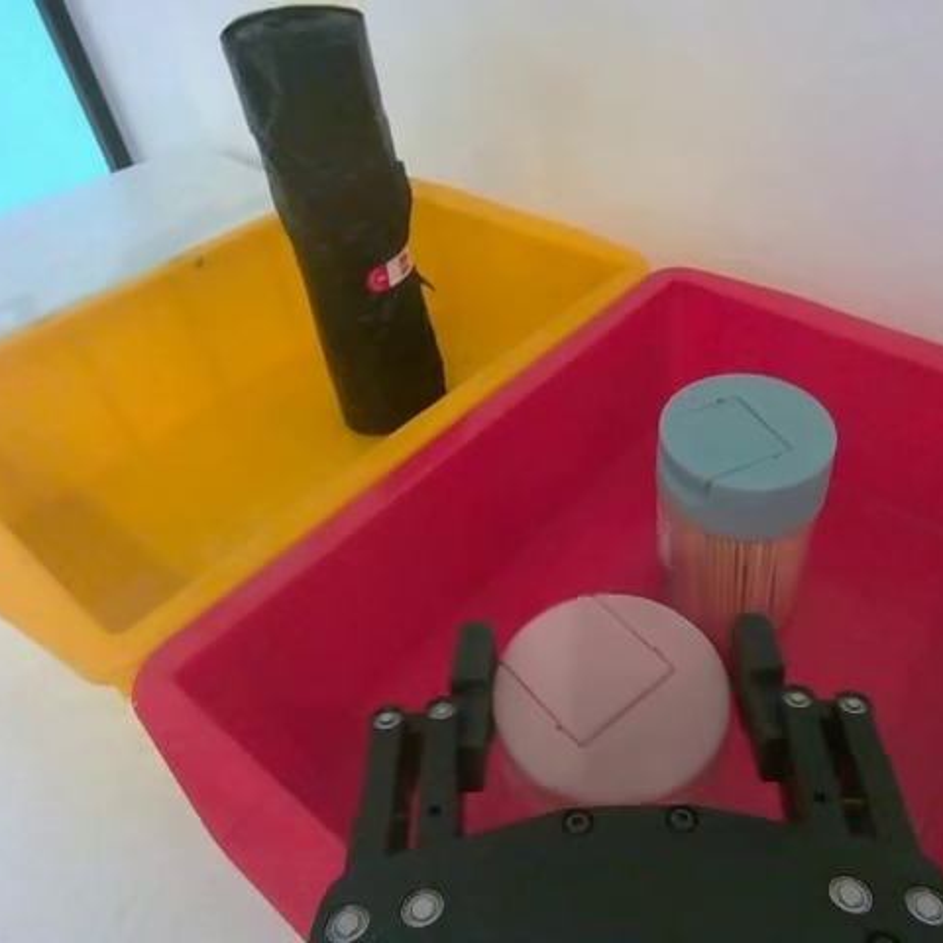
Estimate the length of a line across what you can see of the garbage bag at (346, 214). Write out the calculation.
Physical size ~ 4.8 cm
Edges: (287, 234), (412, 193)
Size in pixels = sqrt((412 - 287)**2 + (234 - 193)**2) = 132 px
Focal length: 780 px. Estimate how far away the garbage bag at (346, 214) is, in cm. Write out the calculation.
Depth = focal length * physical size / size in pixels = 780 * 4.8 / 132 = 28.4 cm
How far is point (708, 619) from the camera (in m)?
0.25
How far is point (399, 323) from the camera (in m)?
0.31
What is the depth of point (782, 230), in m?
0.34
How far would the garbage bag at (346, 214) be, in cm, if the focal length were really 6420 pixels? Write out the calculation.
Depth = focal length * physical size / size in pixels = 6420 * 4.8 / 132 = 233.5 cm
